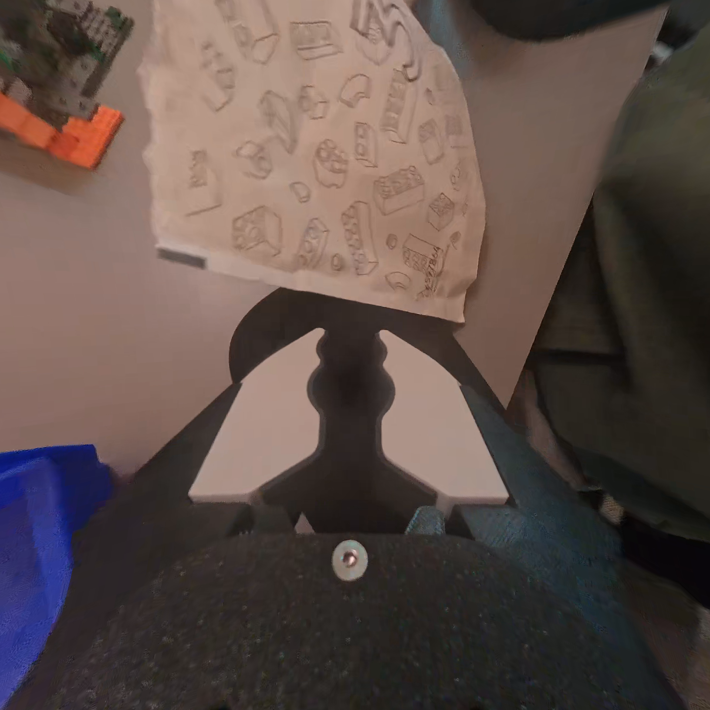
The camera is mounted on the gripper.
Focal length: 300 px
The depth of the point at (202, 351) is 0.19 meters.
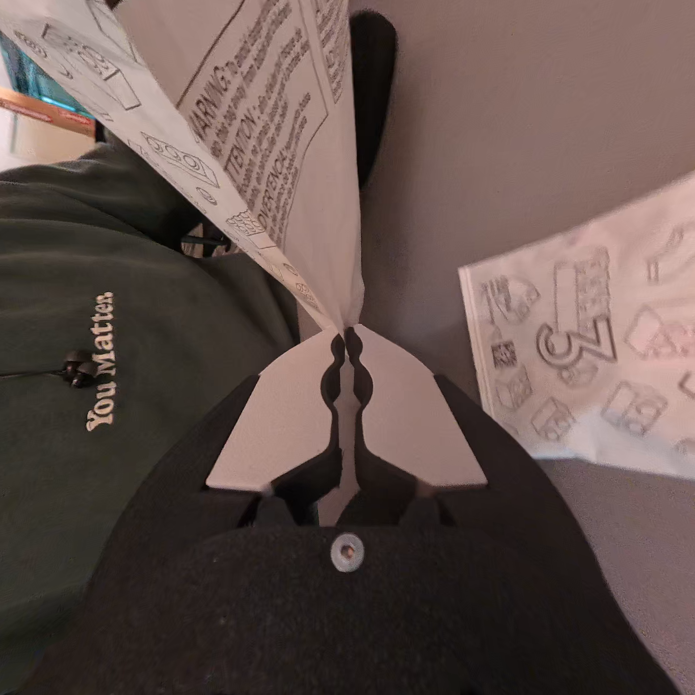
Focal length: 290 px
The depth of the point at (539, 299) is 0.12 meters.
